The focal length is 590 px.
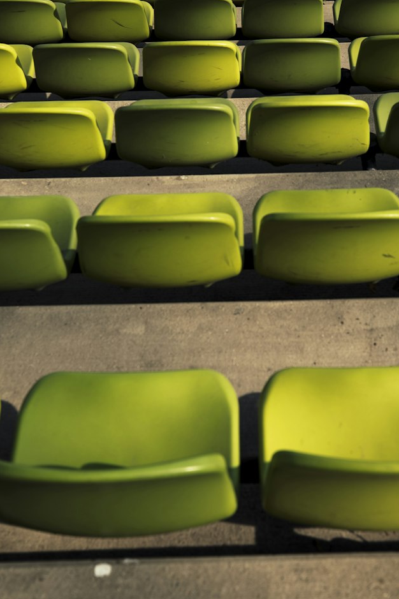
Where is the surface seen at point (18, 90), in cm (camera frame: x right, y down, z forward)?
(-108, -125, 353)

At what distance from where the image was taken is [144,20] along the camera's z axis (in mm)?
3775

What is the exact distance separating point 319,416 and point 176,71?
2.27m

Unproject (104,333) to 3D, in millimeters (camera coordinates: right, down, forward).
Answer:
(-364, 128, 2356)

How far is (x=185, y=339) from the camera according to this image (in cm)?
229

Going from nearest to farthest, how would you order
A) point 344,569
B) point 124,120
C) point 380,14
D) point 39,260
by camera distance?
point 344,569 < point 39,260 < point 124,120 < point 380,14

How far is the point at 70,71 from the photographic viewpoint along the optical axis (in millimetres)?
3317

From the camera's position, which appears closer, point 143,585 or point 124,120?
point 143,585

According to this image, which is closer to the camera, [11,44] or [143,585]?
[143,585]

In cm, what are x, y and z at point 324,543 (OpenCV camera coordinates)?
(36, 70, 175)

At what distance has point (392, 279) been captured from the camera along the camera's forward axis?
249 centimetres

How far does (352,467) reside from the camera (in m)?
1.22

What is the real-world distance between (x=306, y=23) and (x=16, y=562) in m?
3.41

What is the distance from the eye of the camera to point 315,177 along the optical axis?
9.80 feet

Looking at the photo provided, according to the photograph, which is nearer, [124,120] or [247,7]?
[124,120]

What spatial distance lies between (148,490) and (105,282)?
1182 mm

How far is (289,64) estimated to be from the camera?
318 centimetres

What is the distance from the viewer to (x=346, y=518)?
1432mm

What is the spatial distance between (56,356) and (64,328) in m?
0.14

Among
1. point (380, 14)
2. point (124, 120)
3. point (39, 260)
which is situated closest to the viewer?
point (39, 260)

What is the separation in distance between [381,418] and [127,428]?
2.46ft

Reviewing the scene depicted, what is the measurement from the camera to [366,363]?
7.05 ft

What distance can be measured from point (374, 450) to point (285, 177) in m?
1.70
